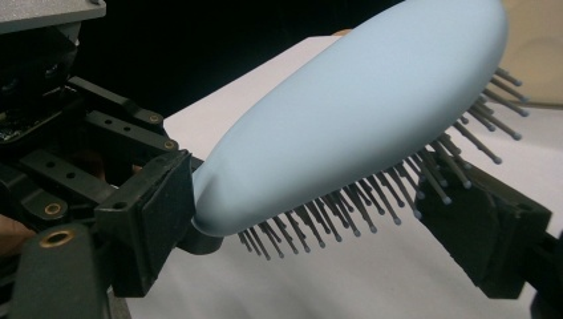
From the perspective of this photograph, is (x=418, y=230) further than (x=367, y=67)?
Yes

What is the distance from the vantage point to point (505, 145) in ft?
0.674

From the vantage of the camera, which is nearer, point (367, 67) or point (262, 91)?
point (367, 67)

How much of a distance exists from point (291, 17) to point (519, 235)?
1.539 meters

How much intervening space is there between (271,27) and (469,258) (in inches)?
57.05

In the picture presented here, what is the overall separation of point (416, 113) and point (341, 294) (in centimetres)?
12.5

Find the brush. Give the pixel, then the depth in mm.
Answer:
(359,125), 72 mm

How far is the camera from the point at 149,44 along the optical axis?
1015mm

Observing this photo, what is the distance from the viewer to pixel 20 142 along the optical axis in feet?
0.400

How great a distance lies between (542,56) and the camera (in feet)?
0.660

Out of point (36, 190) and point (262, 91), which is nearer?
point (36, 190)

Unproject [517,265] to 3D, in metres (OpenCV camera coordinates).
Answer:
(0.055, 0.025, 0.067)

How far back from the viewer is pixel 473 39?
0.207 ft

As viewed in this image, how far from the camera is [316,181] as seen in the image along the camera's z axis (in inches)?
3.10

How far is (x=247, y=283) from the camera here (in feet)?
0.597

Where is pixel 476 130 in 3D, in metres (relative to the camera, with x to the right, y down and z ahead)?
(0.155, -0.022, 0.227)

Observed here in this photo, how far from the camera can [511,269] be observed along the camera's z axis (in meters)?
0.067
